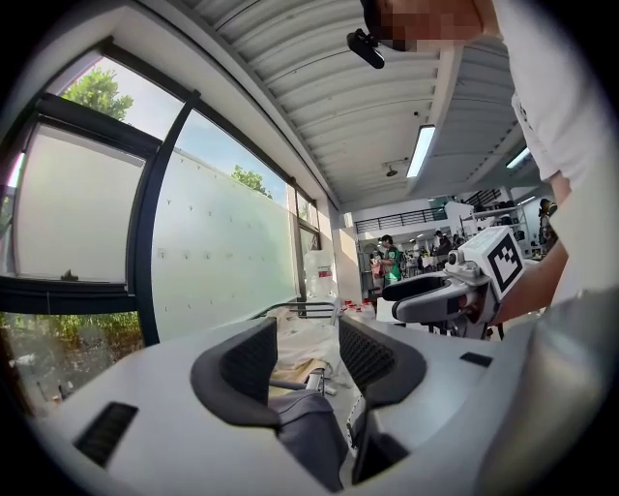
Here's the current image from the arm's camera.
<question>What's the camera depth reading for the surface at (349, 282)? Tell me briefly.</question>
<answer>It's roughly 8.3 feet from the lens.</answer>
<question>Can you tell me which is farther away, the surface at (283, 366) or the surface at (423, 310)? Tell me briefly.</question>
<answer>Farther: the surface at (283, 366)</answer>
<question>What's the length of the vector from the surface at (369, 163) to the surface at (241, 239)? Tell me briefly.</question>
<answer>They're about 8.4 feet apart.</answer>
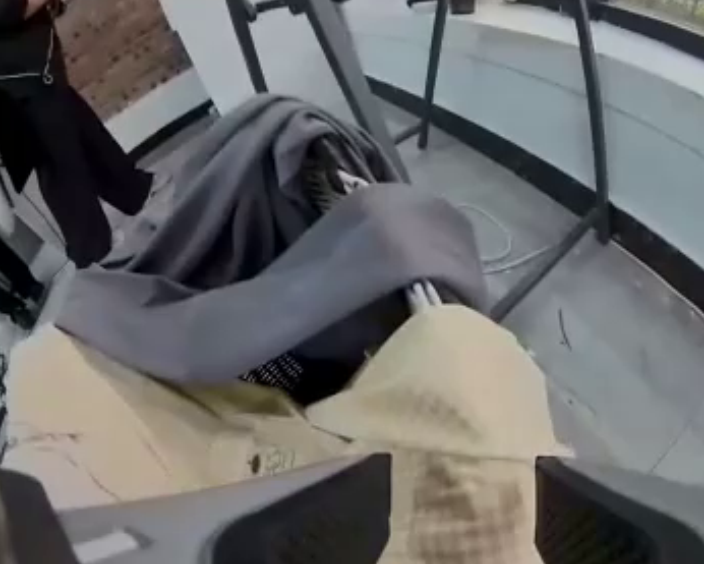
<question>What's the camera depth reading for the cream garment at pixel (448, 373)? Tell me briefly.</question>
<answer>It's roughly 0.4 feet from the lens.</answer>
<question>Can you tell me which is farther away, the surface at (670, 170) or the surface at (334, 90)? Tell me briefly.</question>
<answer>Farther: the surface at (334, 90)</answer>
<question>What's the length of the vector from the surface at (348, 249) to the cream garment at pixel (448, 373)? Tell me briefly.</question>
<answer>They're about 0.3 feet apart.</answer>
